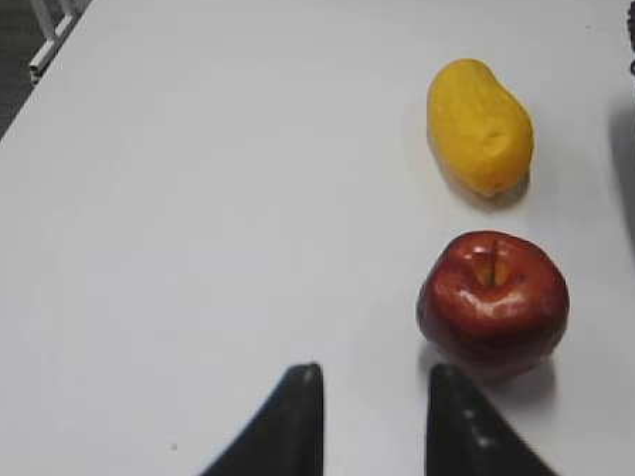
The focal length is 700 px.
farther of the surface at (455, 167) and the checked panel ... Not visible.
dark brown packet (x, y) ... No dark brown packet in this image.
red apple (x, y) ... (493, 303)
